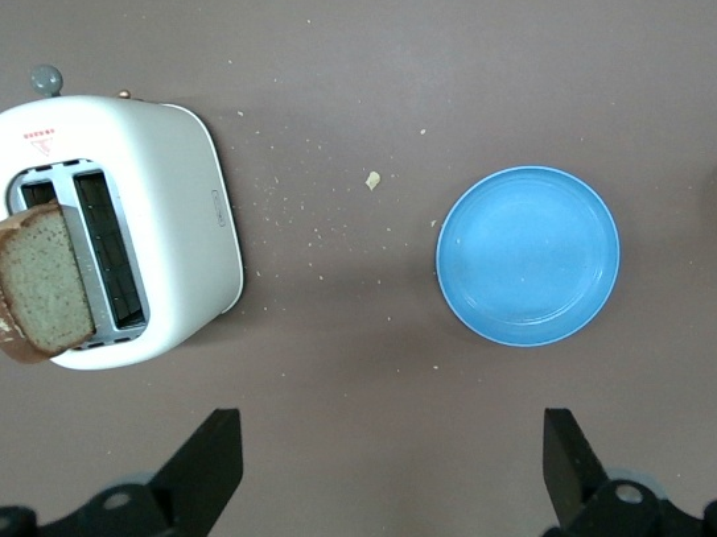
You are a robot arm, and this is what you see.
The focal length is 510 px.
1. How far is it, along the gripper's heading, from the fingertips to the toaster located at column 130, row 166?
23.8 cm
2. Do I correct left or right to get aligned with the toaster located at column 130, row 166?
left
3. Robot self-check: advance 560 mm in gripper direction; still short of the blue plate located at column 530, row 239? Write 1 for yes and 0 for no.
0
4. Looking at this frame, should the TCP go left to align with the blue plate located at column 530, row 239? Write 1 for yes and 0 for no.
0
